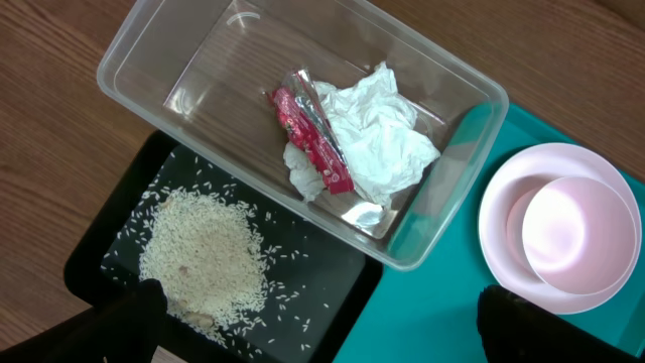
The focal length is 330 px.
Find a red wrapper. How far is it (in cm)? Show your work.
Pixel: (294, 97)
Edge pixels: (285, 78), (335, 194)
Size in the image = sqrt((335 - 285)^2 + (194 - 78)^2) = 126 px
Physical size: about 12.5 cm
Depth = focal length * physical size / size in the image = 330 * 12.5 / 126 = 32.7 cm
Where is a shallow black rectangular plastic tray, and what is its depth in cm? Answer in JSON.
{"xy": [91, 283], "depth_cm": 33.2}
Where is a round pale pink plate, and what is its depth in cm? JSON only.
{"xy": [549, 161], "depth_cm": 37.2}
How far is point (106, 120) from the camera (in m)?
0.359
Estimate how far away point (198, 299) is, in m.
0.350
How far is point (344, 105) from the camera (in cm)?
33.9
